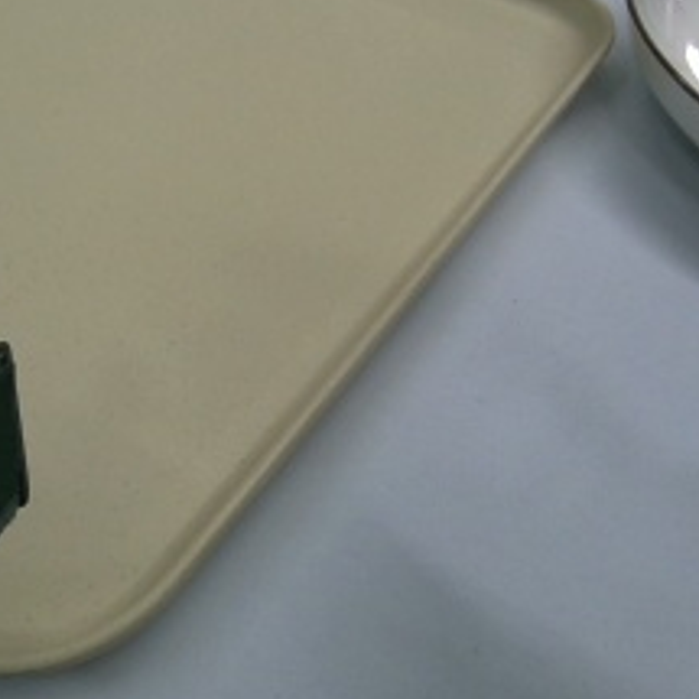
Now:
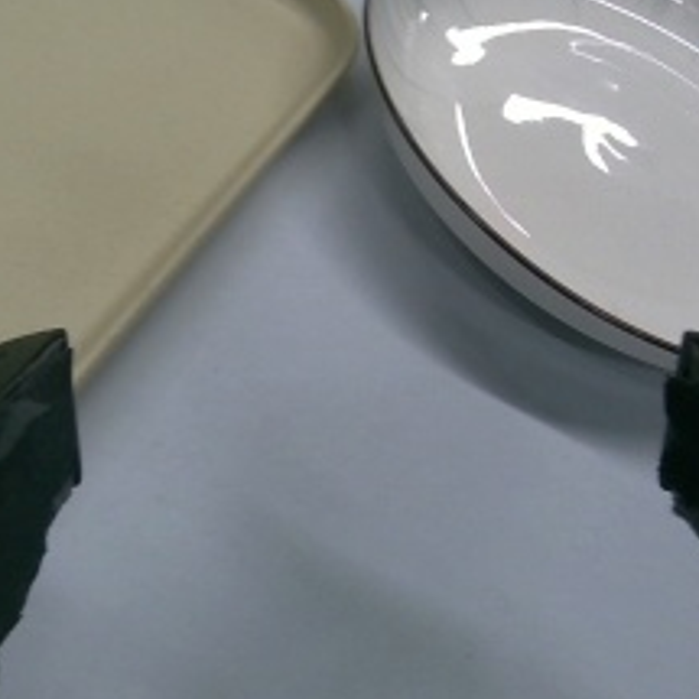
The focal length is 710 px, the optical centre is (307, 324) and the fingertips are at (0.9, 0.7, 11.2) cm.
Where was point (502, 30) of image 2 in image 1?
out of view
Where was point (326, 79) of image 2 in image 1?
[582, 70]
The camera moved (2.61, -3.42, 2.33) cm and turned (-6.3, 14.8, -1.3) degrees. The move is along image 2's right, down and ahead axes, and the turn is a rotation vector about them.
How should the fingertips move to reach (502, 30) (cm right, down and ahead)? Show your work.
Match in image 1: out of view, so can't triangulate
Depth by eye: about 23.6 cm
Right of the camera = (x - centre x) * depth / focal length = (502 - 307) * 23.6 / 710 = 6.5 cm
Down from the camera = (y - centre y) * depth / focal length = (30 - 324) * 23.6 / 710 = -9.8 cm
From the fingertips = (right, down, depth) - fingertips = (6.5, -9.8, 23.6) - (0.9, 0.7, 11.2) = (5.6, -10.5, 12.4) cm
Between the fingers? no
